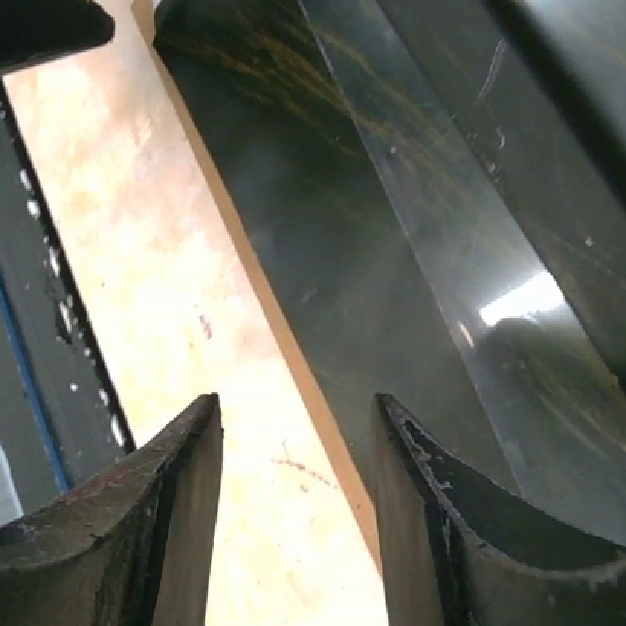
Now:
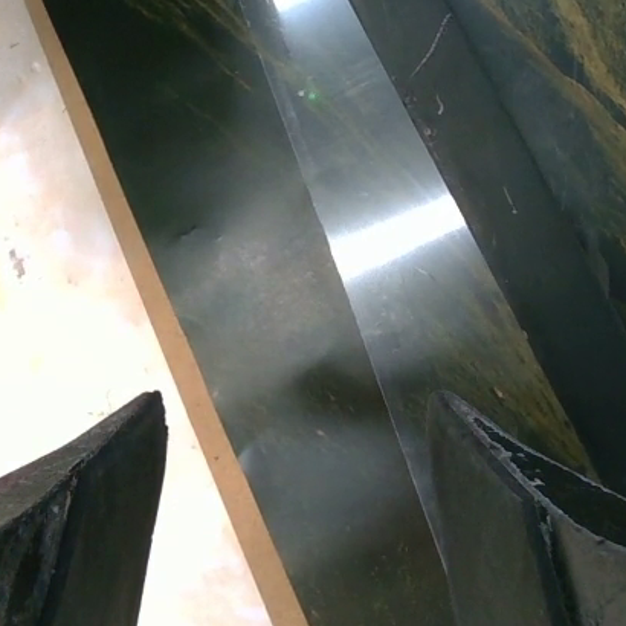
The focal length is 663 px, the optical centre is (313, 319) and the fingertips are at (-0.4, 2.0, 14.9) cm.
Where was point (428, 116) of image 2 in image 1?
[490, 152]
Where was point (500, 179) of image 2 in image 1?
[571, 208]
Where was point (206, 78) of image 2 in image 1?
[315, 150]
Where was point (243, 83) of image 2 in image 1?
[343, 148]
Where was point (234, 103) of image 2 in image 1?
[340, 169]
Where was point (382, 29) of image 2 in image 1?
[439, 69]
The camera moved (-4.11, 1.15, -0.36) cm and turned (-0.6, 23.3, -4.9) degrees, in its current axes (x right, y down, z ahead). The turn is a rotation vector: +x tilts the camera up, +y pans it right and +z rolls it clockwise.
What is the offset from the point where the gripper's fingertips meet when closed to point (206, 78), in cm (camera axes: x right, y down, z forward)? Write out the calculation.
Same point in image 1: (315, 150)
Lens distortion: small
Without the rotation = (315, 150) rotated by (0.6, -23.3, 4.9) degrees = (47, 117)
Shift in x = 47 − 206 = -159 px
Pixels from centre = 47 − 313 = -266 px
Depth = (focal length × move right − pixels from centre × move ahead) ÷ shift = (663 × (-4.11) − (-266) × (-0.36)) ÷ (-159) = (-2724.93 − 95.76) ÷ (-159) = -2820.69 ÷ (-159) = 17.7 cm
Right of the camera = (x − centre x) × depth ÷ focal length = (206 − 313) × 17.7 ÷ 663 = -2.9 cm
Down from the camera = (y − centre y) × depth ÷ focal length = (78 − 319) × 17.7 ÷ 663 = -6.4 cm
From the fingertips = (right, down, depth) − fingertips = (-2.9, -6.4, 17.7) − (-0.4, 2.0, 14.9) = (-2.5, -8.4, 2.8) cm
Between the fingers? no
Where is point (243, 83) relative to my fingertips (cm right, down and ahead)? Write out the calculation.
Same point in image 1: (343, 148)
Lens distortion: small
Without the rotation = (343, 148) rotated by (0.6, -23.3, 4.9) degrees = (79, 121)
Shift in x = 79 − 243 = -164 px
Pixels from centre = 79 − 313 = -234 px
Depth = (focal length × move right − pixels from centre × move ahead) ÷ shift = (663 × (-4.11) − (-234) × (-0.36)) ÷ (-164) = (-2724.93 − 84.24) ÷ (-164) = -2809.17 ÷ (-164) = 17.1 cm
Right of the camera = (x − centre x) × depth ÷ focal length = (243 − 313) × 17.1 ÷ 663 = -1.8 cm
Down from the camera = (y − centre y) × depth ÷ focal length = (83 − 319) × 17.1 ÷ 663 = -6.1 cm
From the fingertips = (right, down, depth) − fingertips = (-1.8, -6.1, 17.1) − (-0.4, 2.0, 14.9) = (-1.4, -8.1, 2.2) cm
Between the fingers? no
